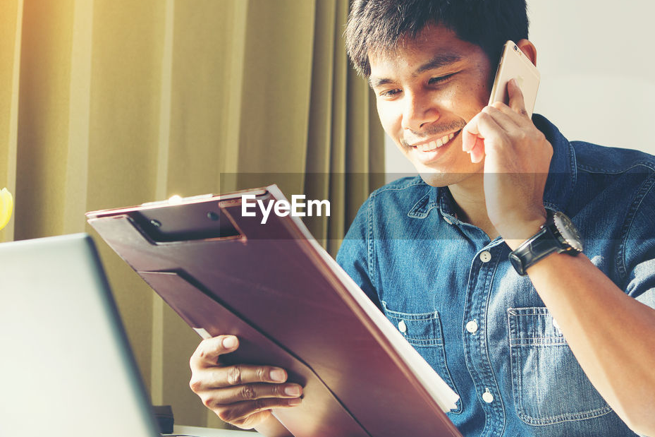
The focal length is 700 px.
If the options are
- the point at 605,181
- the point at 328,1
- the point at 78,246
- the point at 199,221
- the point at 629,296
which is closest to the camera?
the point at 78,246

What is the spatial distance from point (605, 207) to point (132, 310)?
99cm

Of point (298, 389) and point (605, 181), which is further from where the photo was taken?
point (605, 181)

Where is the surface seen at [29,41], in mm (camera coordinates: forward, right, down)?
(1371, -573, -340)

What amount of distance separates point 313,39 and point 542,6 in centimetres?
91

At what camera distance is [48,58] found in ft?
4.55

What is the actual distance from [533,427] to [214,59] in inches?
43.8

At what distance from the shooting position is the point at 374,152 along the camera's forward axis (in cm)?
213

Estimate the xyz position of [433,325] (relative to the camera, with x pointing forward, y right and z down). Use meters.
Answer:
(1.11, 0.17, 0.17)

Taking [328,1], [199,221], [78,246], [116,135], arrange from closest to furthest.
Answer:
[78,246] < [199,221] < [116,135] < [328,1]

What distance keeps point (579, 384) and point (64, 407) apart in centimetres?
69

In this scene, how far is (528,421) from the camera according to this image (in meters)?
0.99

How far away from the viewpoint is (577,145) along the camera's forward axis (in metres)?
1.11

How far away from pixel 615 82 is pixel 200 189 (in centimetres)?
147

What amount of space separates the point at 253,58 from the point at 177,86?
0.89 feet

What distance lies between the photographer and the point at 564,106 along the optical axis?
233 centimetres

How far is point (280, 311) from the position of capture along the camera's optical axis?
25.5 inches

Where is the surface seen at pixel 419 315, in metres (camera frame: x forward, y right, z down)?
(1.13, 0.15, 0.16)

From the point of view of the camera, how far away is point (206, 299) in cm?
72

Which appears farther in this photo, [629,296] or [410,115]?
[410,115]

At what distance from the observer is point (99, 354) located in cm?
51

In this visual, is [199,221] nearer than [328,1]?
Yes

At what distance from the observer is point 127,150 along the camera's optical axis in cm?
151
